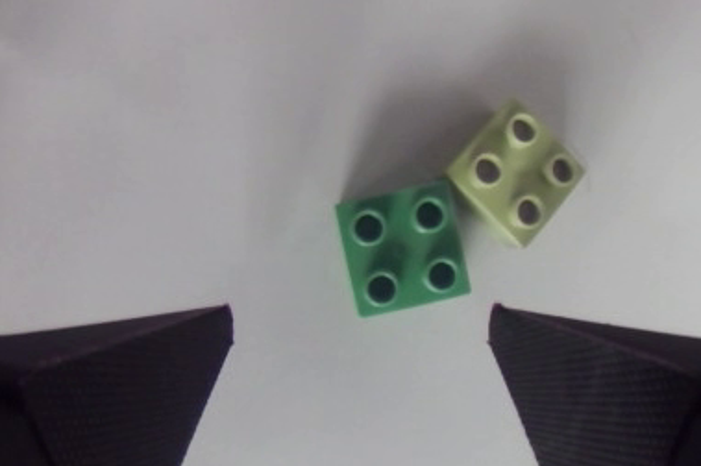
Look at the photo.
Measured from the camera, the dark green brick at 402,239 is 11 centimeters away.
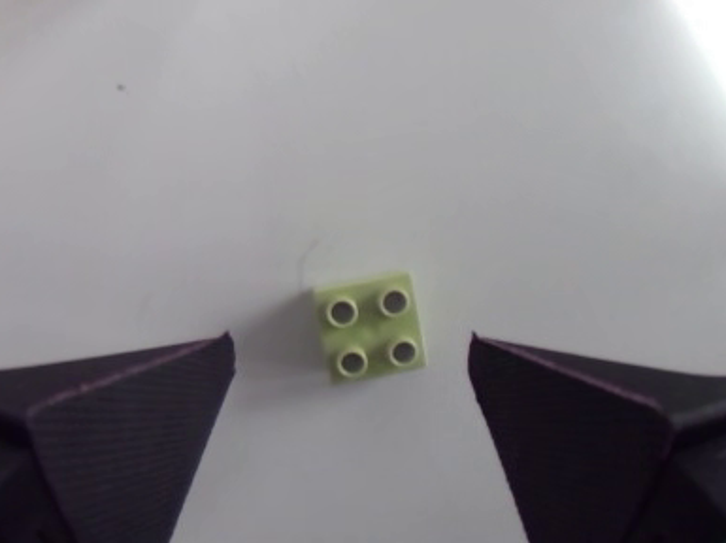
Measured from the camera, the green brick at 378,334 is 13 centimeters away.
